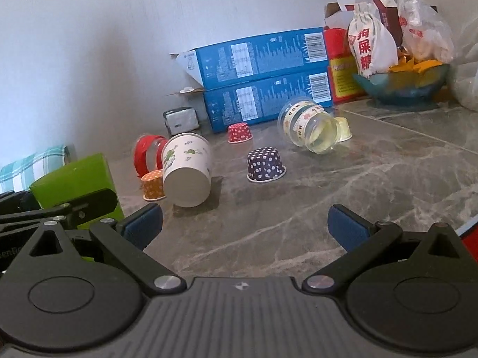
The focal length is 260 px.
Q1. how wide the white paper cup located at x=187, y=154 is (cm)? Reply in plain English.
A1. The white paper cup located at x=187, y=154 measures 5.2 centimetres across.

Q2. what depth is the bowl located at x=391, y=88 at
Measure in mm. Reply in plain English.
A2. Relative to the camera, the bowl located at x=391, y=88 sits at a depth of 456 millimetres.

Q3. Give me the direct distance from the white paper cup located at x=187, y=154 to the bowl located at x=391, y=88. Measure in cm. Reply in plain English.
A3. Measured in 3D, the distance from the white paper cup located at x=187, y=154 to the bowl located at x=391, y=88 is 41.3 centimetres.

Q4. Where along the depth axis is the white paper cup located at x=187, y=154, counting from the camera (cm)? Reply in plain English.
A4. Measured from the camera, the white paper cup located at x=187, y=154 is 28.5 centimetres away.

